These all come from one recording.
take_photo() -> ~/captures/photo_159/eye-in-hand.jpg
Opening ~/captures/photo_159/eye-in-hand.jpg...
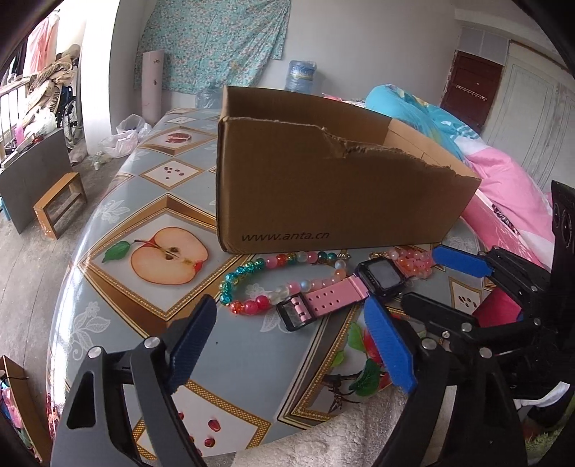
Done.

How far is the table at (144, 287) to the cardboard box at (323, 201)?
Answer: 157 mm.
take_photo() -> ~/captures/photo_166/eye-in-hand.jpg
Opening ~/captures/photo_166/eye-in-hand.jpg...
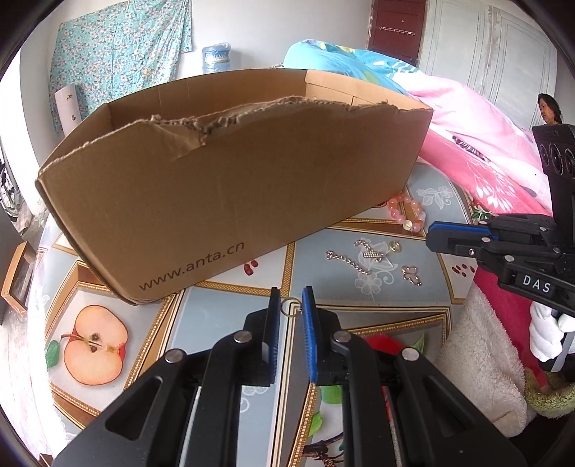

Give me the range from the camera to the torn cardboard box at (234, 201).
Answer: 116 mm.
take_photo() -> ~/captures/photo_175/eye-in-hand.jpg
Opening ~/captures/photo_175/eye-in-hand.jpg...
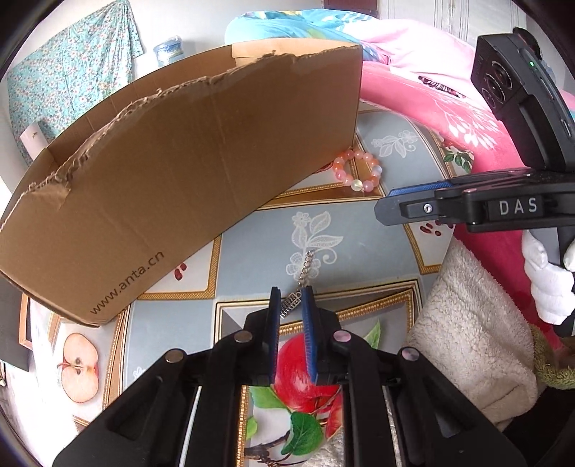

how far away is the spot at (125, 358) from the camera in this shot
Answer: 110 mm.
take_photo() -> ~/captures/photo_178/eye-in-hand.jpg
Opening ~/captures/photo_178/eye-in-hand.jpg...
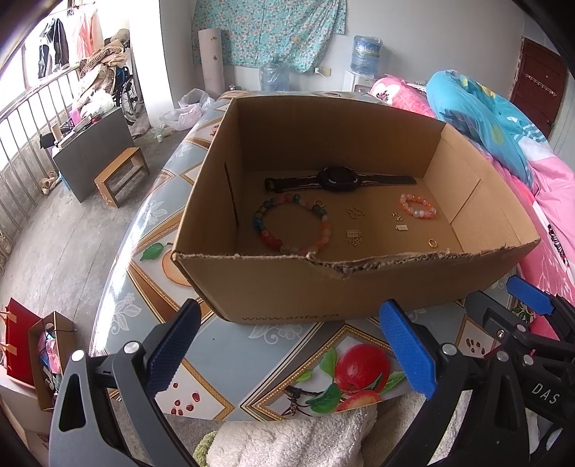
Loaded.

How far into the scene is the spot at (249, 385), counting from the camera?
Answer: 152 mm.
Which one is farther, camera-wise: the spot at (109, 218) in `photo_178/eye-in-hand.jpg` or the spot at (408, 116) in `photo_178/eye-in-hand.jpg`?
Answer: The spot at (109, 218) in `photo_178/eye-in-hand.jpg`.
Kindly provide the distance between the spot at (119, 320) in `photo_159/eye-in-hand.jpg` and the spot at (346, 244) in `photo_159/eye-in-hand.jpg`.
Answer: 212 mm.
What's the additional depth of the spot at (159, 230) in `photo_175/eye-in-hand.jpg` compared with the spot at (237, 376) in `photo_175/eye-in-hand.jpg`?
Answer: 58 mm.
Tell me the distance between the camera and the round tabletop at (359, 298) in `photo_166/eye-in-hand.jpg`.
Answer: 150 mm.
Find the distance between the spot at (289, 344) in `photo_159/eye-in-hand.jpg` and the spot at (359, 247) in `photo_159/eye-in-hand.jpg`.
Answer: 128 mm.
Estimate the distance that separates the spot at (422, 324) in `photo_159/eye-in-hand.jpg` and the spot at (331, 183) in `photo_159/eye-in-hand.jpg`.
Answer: 153 mm.
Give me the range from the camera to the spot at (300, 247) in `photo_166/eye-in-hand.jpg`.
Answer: 177 mm.
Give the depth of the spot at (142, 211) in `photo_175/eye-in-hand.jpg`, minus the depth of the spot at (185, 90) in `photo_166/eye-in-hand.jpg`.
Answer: -111 mm.
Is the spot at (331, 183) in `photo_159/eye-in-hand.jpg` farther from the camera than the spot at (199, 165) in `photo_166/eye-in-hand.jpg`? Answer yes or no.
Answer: Yes.
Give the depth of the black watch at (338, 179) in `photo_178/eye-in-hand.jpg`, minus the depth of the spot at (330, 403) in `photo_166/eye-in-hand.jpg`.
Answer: 176 mm.
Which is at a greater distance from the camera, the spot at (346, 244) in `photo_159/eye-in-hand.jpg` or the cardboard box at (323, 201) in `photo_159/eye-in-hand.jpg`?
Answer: The spot at (346, 244) in `photo_159/eye-in-hand.jpg`.
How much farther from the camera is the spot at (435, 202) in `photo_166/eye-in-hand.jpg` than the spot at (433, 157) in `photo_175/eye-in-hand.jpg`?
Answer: 45 mm.
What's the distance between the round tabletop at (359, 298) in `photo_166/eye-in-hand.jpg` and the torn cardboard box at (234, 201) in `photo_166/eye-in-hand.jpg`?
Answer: 108 mm.
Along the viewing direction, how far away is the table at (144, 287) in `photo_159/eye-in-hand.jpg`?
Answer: 143 mm.
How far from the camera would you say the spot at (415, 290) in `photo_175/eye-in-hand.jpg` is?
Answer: 129 mm.
